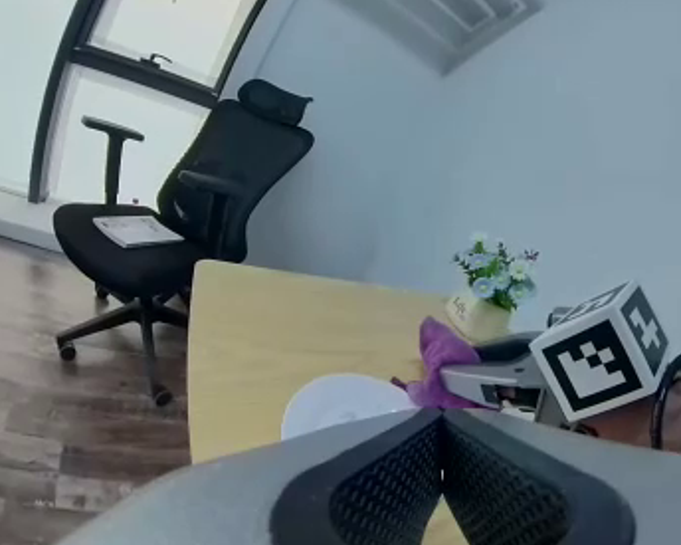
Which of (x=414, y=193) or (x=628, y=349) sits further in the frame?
(x=414, y=193)

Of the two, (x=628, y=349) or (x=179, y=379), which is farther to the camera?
(x=179, y=379)

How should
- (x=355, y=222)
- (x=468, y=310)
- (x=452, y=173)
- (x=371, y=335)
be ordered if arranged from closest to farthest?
(x=371, y=335)
(x=468, y=310)
(x=452, y=173)
(x=355, y=222)

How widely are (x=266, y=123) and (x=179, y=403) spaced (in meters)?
1.13

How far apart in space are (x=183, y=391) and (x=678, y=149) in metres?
1.86

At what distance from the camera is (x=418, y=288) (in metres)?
1.45

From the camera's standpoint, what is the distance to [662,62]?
483 mm

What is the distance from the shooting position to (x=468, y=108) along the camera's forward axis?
1.32 m

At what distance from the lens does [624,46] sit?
604 mm

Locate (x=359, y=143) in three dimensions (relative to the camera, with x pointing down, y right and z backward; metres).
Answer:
(-0.730, 0.080, -1.643)

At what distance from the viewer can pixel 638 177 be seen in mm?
587

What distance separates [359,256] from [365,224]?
216 mm

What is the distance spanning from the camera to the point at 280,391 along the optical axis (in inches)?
11.31

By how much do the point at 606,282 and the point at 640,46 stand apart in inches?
36.41

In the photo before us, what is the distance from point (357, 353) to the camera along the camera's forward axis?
375 millimetres

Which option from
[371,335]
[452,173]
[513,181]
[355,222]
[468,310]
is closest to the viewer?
[371,335]

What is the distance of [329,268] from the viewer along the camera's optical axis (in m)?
1.95

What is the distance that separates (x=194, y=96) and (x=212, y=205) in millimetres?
1091

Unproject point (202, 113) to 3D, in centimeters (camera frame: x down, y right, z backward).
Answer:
(-85.9, -81.5, -160.8)

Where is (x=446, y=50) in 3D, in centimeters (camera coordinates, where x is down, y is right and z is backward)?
(-136.8, 55.5, -148.6)

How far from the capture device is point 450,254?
129.2 centimetres

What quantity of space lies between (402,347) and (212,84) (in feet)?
5.94

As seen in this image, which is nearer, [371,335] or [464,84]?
[371,335]
